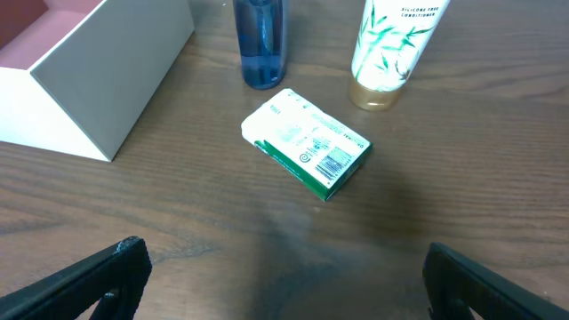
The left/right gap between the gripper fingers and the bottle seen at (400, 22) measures 7.9 cm right.
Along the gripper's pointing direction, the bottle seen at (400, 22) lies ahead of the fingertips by 14.3 cm.
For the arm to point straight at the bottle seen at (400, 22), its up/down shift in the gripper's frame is 7.4 cm up.
